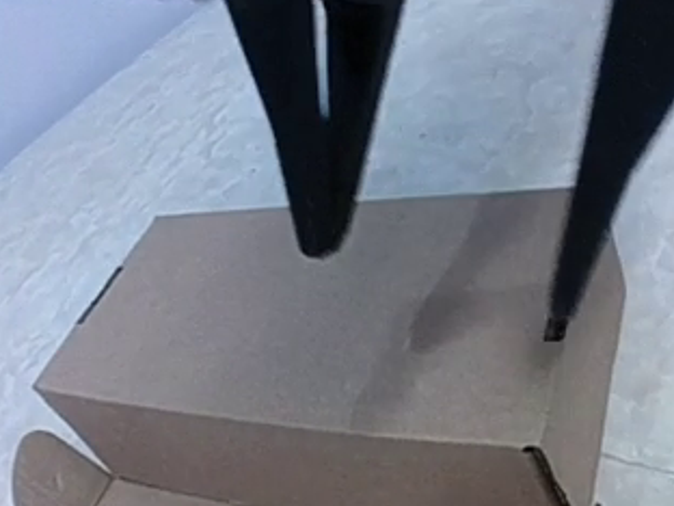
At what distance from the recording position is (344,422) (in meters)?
0.19

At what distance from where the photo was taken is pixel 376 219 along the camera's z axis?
0.25 metres

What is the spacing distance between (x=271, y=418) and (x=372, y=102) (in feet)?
0.28

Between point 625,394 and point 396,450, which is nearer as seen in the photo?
point 396,450

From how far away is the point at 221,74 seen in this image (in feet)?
1.87

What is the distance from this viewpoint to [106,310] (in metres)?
0.27

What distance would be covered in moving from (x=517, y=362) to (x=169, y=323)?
12.2 cm

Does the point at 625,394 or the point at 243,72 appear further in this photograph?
the point at 243,72

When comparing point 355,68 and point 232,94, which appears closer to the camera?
point 355,68

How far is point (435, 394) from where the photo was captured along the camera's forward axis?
18.4 cm

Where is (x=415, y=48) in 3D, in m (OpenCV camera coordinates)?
(0.048, -0.128, 0.465)

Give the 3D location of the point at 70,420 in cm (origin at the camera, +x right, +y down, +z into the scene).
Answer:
(-9.7, 6.0, 26.0)

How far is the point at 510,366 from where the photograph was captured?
18.1cm

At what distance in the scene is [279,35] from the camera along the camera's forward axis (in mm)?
144

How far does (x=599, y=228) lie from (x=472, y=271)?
0.07 m

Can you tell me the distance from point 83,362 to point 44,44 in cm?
49.3

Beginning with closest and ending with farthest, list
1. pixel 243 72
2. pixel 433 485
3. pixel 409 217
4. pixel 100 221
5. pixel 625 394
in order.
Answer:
pixel 433 485 < pixel 625 394 < pixel 409 217 < pixel 100 221 < pixel 243 72

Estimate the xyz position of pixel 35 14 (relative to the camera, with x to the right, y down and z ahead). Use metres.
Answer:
(-0.282, -0.210, 0.641)

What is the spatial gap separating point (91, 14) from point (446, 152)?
467mm

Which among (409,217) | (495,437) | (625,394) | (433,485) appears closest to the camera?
(495,437)

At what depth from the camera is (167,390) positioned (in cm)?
22.6

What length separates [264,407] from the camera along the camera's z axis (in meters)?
0.20

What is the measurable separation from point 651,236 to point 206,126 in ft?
1.06
